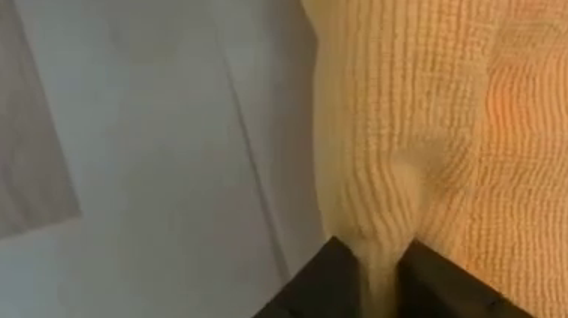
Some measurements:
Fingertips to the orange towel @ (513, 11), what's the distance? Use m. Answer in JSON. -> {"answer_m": 0.070}
